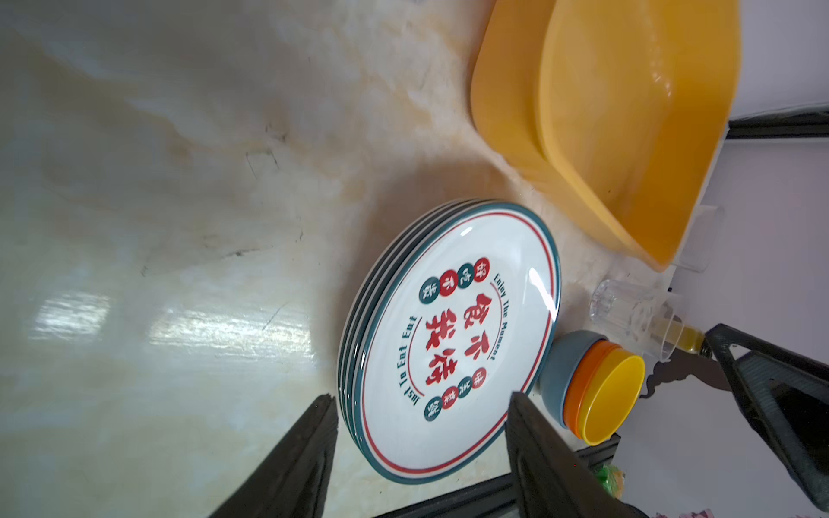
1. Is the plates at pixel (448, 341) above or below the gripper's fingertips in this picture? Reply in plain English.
The plates at pixel (448, 341) appears above the gripper's fingertips in the picture.
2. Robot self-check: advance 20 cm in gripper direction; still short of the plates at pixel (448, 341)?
no
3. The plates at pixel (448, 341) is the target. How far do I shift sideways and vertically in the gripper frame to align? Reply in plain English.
The in-plane displacement from the gripper axis to the plates at pixel (448, 341) amounts to 0.026 m right and 0.075 m down.
